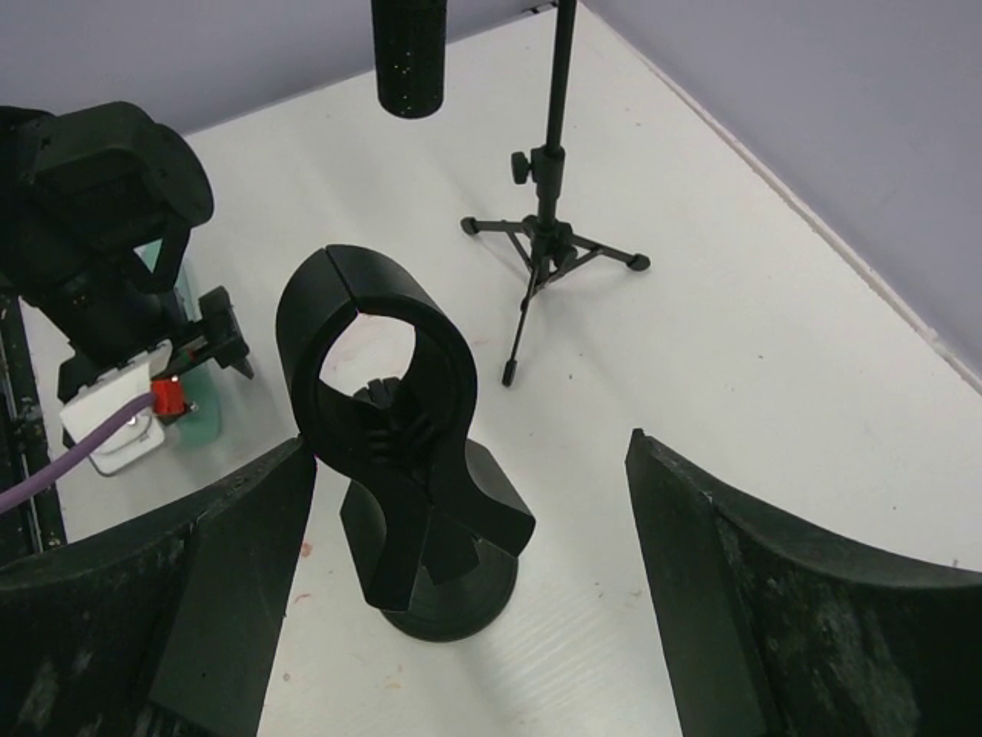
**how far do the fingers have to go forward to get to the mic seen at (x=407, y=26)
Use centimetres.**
Approx. 25.0 cm.

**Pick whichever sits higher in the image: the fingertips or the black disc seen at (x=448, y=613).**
The fingertips are higher in the image.

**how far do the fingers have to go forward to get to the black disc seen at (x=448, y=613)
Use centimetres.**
Approx. 6.0 cm.

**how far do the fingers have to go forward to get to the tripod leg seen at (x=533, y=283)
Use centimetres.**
Approx. 29.4 cm.

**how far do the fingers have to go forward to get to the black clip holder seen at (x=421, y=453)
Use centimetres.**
Approx. 0.6 cm.

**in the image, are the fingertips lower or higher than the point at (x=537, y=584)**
The fingertips are higher in the image.

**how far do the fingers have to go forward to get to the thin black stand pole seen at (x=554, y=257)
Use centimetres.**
Approx. 30.2 cm.

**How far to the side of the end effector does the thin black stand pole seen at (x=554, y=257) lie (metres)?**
0.056 m right or so.

